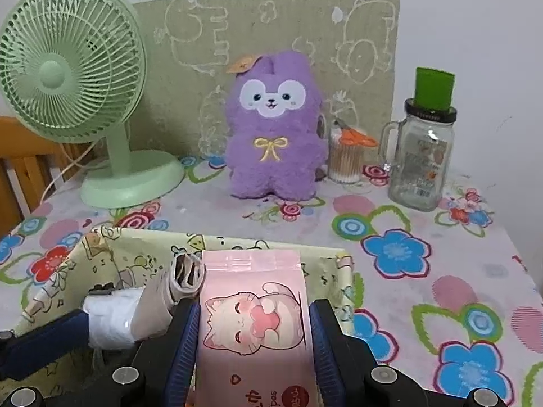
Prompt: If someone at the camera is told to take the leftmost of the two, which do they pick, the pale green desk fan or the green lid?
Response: The pale green desk fan.

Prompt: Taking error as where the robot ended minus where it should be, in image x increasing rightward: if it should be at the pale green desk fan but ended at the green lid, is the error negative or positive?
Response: Positive.

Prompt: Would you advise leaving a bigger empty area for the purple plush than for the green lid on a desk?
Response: Yes.

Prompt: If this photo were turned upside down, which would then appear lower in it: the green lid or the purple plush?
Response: The green lid.

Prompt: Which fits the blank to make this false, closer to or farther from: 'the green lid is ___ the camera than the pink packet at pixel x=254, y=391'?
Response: Closer to.

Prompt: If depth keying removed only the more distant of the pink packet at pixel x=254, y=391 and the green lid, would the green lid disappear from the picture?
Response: Yes.

